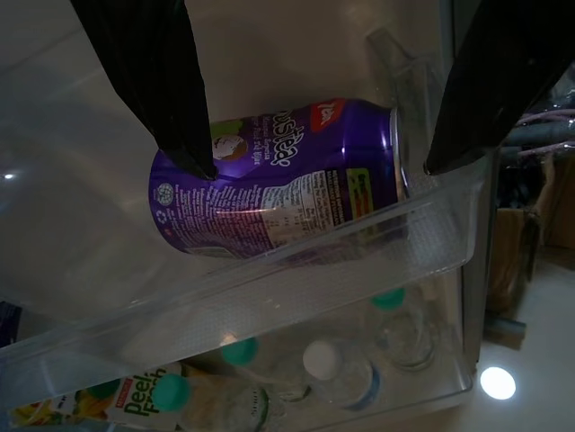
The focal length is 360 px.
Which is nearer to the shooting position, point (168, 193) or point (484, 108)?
point (484, 108)

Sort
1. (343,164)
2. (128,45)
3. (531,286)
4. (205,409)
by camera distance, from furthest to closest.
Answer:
(531,286), (205,409), (343,164), (128,45)

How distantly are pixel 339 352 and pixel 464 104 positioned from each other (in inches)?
8.02

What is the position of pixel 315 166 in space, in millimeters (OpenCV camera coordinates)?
(10, -19, 119)

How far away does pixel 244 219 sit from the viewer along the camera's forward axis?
0.420ft

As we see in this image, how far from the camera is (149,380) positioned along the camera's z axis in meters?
0.303

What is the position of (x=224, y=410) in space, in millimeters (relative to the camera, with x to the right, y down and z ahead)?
(-56, 167, 310)

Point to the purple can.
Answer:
[278,175]

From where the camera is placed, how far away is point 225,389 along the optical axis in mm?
307

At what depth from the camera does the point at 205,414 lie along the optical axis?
1.006 feet

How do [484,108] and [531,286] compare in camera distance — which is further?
[531,286]

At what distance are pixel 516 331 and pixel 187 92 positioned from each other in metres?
0.681

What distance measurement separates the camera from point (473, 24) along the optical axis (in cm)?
7.8

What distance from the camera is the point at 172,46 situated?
2.85 inches

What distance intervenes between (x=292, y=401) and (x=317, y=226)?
0.254 m

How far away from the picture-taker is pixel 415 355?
30.7 centimetres

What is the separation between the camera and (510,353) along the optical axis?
58.1cm

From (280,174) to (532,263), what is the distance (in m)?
0.523
